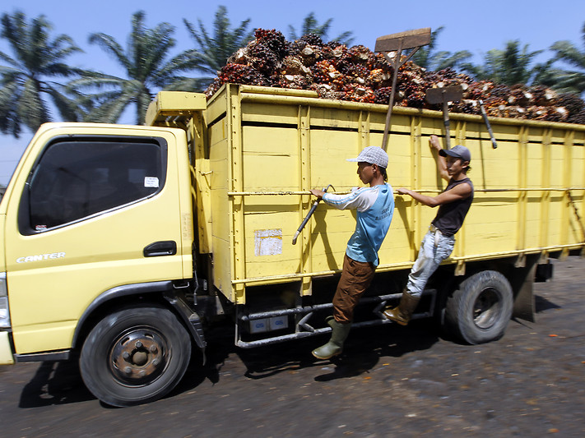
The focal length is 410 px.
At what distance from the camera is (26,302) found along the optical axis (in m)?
3.19

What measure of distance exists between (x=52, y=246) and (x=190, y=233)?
109 cm

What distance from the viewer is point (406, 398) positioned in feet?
11.8

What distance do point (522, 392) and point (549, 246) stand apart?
7.68 feet

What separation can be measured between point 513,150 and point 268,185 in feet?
10.4

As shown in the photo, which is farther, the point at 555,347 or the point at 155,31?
the point at 155,31

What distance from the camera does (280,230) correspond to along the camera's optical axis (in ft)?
12.2

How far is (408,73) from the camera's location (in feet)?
15.8

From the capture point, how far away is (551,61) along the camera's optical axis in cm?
1986

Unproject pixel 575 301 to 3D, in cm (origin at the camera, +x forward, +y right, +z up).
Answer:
(655, 444, -129)

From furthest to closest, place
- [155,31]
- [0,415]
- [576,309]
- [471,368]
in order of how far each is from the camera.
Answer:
[155,31]
[576,309]
[471,368]
[0,415]

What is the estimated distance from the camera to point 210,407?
11.4 feet

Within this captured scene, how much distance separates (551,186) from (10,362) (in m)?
6.08

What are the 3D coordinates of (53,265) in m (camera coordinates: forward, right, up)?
(3.26, -1.93, -0.38)

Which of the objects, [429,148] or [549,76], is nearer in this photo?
[429,148]

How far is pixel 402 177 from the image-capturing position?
169 inches

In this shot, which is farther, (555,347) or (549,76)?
(549,76)

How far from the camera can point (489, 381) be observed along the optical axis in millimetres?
3916

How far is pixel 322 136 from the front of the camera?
3871mm

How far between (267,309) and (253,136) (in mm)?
1604

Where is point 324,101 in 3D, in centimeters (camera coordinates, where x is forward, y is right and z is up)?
(381, 30, 109)

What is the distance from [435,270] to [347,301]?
1395 mm

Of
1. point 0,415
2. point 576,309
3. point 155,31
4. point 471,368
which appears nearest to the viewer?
point 0,415
